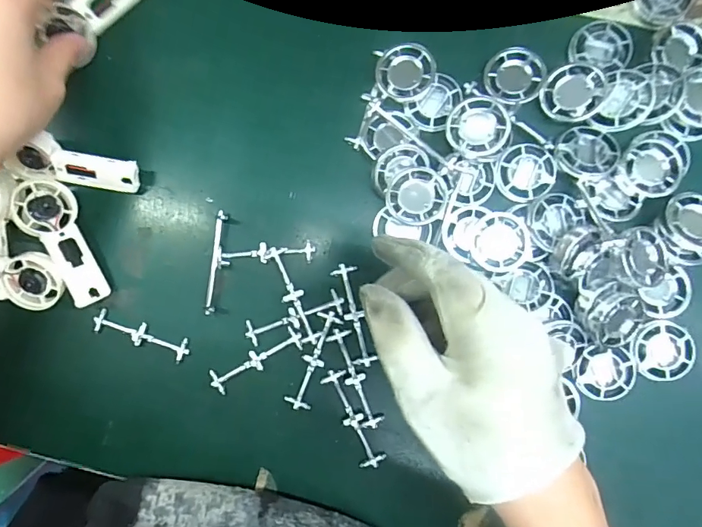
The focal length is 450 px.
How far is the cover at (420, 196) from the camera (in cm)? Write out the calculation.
Opposite edges: (384, 196), (449, 196)
True span ≈ 4.2 cm
Span in pixels = 449 − 384 = 65 px
Depth = focal length × true span / span in pixels = 450 × 4.2 / 65 = 29.1 cm
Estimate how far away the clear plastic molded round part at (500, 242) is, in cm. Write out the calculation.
Opposite edges: (499, 211), (499, 273)
True span ≈ 4.1 cm
Span in pixels = 273 − 211 = 62 px
Depth = focal length × true span / span in pixels = 450 × 4.1 / 62 = 29.8 cm
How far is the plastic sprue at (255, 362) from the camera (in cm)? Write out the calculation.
Opposite edges: (209, 384), (301, 338)
True span ≈ 7.2 cm
Span in pixels = √((301 − 209)² + (384 − 338)²) = 103 px
Depth = focal length × true span / span in pixels = 450 × 7.2 / 103 = 31.5 cm
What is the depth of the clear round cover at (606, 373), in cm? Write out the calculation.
Opposite edges: (576, 373), (637, 373)
True span ≈ 4.0 cm
Span in pixels = 637 − 576 = 61 px
Depth = focal length × true span / span in pixels = 450 × 4.0 / 61 = 29.5 cm
